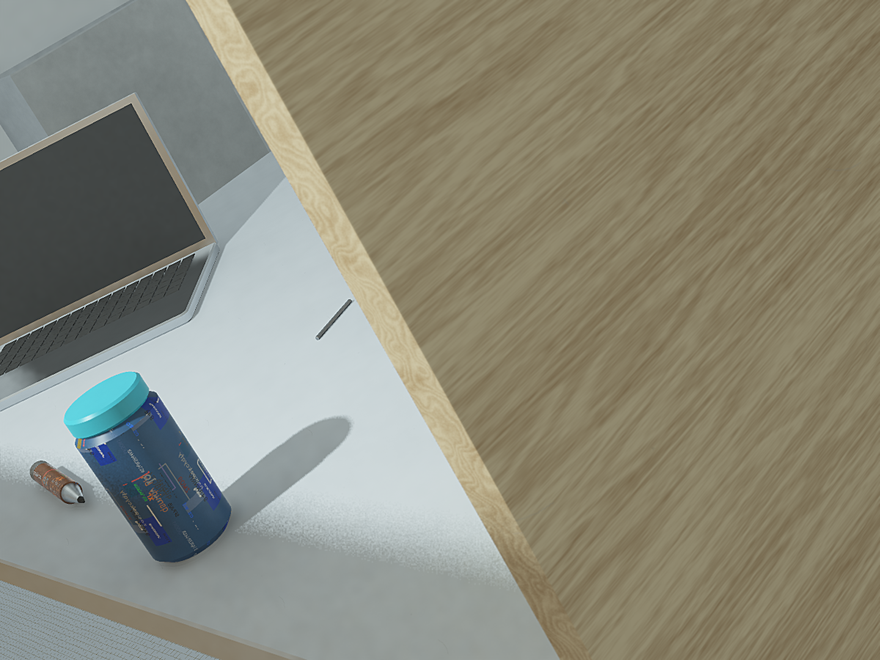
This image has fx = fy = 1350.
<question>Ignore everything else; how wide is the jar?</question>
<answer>0.062 m.</answer>
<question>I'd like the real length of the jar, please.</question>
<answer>0.133 m.</answer>
